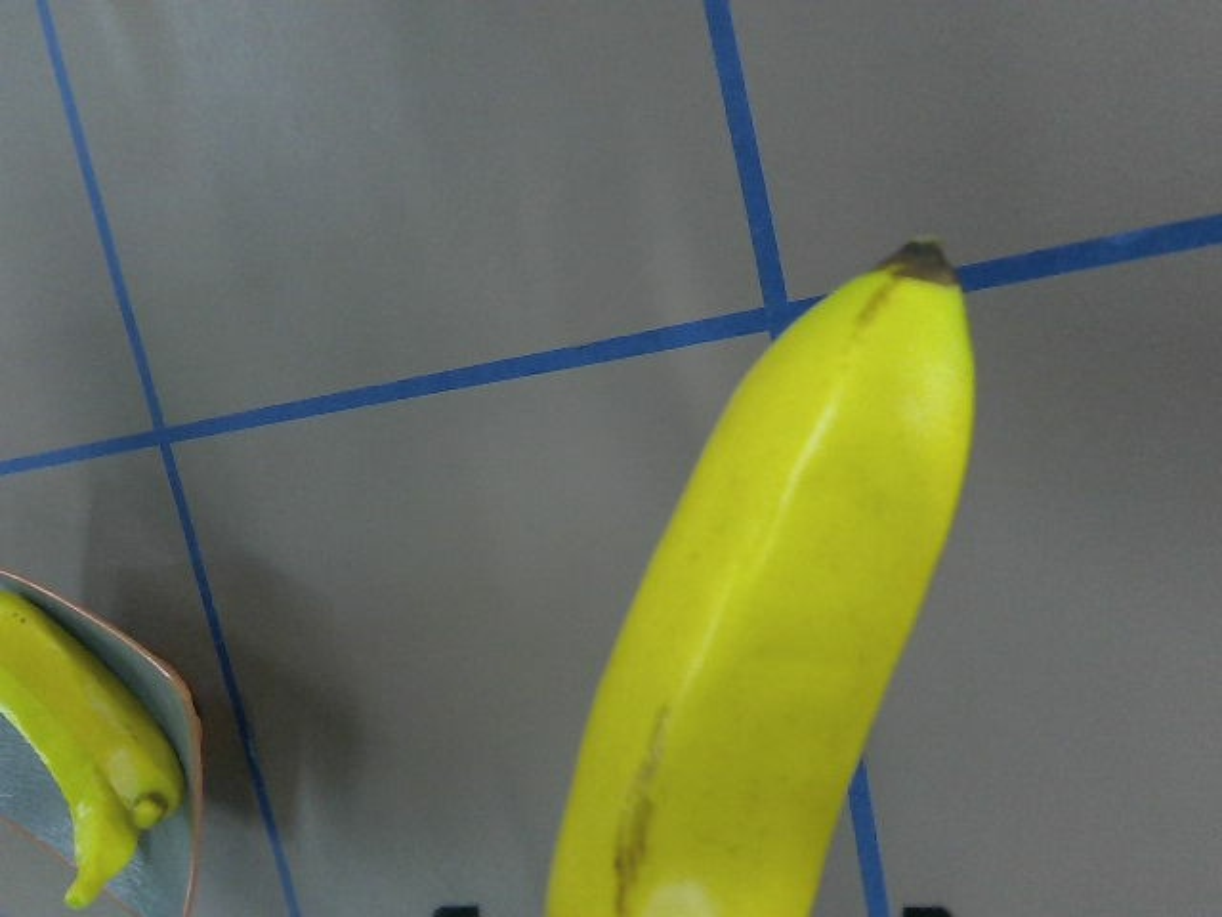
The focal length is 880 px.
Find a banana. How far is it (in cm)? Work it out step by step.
Location: (778, 600)
Edge pixels: (655, 548), (906, 639)
Apparent size = √((906 - 655)² + (639 - 548)²) = 267 px
Physical size ≈ 3.8 cm
Depth = focal length × physical size / apparent size = 880 × 3.8 / 267 = 12.5 cm
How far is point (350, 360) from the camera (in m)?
0.474
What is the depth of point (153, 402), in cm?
55.0
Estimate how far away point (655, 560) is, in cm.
13.6
